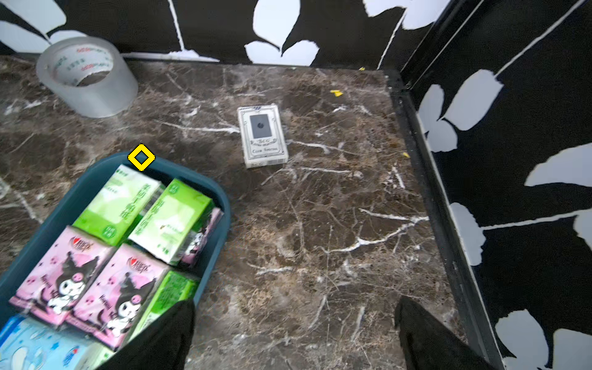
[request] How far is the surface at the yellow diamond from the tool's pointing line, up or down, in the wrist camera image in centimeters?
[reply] 1.3cm up.
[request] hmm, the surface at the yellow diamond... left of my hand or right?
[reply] Left.
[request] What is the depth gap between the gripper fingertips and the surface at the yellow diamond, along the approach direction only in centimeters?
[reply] 16.2cm.
